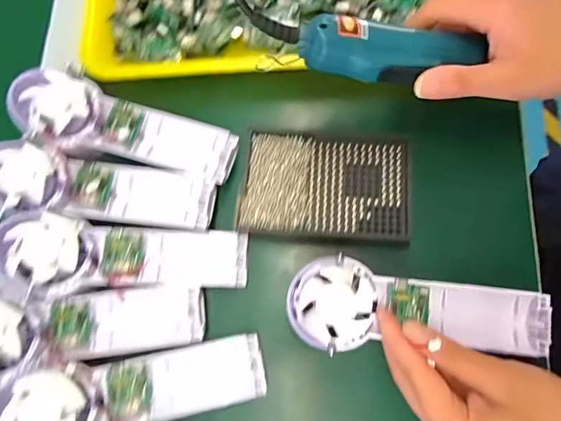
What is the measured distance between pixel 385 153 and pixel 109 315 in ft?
0.82

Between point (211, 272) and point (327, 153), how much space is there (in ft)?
0.45

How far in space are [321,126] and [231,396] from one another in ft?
0.83

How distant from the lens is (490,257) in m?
0.34

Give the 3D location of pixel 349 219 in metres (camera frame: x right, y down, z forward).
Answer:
(0.056, 0.008, 0.321)

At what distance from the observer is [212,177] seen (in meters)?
0.32

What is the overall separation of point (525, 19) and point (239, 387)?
0.32 metres

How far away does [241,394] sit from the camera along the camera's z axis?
275 mm

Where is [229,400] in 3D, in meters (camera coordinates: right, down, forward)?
(-0.036, 0.133, 0.272)

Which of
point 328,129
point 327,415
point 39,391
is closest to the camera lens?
point 39,391

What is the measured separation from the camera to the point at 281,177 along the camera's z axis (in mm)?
331

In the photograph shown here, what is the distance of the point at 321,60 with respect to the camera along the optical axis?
0.28 m

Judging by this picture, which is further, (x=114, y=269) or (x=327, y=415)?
(x=327, y=415)

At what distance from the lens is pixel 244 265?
315 millimetres

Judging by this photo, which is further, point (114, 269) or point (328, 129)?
point (328, 129)

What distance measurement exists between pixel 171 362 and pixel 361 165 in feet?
0.70

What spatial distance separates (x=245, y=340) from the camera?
292 millimetres

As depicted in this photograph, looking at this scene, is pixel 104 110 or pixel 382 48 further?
pixel 104 110

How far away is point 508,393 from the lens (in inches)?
8.69

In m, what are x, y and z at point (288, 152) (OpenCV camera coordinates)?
(0.007, -0.048, 0.337)

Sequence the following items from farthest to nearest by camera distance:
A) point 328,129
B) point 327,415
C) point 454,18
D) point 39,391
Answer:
point 327,415, point 328,129, point 454,18, point 39,391

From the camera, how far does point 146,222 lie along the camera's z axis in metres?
0.31

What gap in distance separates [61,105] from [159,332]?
0.20 meters
